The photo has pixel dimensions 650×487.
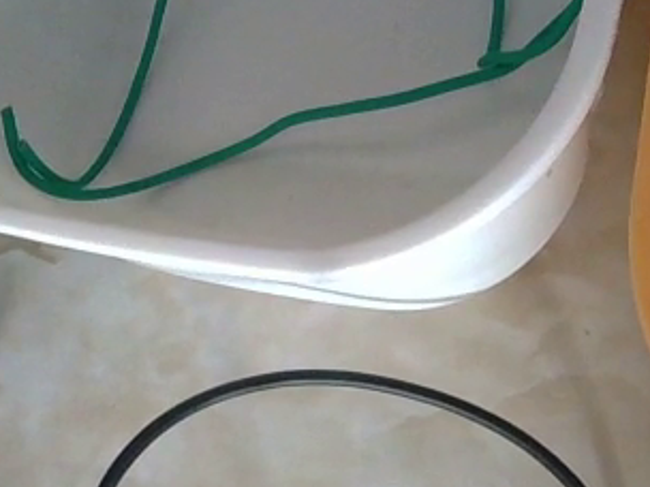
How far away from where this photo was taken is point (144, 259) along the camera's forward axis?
0.161 meters

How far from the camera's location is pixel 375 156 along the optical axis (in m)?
0.219

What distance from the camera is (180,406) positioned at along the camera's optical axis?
217 millimetres

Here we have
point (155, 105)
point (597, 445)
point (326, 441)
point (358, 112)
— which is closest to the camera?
point (597, 445)

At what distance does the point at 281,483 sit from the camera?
200mm

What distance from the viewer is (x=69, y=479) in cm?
22.2

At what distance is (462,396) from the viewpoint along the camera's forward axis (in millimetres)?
191

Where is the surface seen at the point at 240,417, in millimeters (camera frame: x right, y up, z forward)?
(-21, -44, 210)

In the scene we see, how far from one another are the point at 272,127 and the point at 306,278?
9.1 centimetres

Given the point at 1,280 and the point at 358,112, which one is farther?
the point at 1,280

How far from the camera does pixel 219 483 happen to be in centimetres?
20.5

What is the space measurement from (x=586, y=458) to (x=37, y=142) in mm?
160

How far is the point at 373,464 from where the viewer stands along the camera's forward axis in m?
0.193

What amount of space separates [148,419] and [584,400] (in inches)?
4.36

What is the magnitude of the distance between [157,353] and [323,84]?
86 millimetres

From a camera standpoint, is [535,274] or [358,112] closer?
[535,274]

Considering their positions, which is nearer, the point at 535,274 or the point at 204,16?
the point at 535,274

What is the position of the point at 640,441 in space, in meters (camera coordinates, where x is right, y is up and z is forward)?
(0.066, -0.042, 0.174)

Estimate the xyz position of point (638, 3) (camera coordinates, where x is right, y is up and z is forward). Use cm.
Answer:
(7.3, 5.6, 20.1)

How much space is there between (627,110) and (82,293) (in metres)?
0.154

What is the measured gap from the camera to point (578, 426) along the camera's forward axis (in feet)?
0.590

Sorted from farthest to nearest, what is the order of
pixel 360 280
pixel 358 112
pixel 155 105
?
pixel 155 105, pixel 358 112, pixel 360 280

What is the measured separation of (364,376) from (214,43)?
0.112m
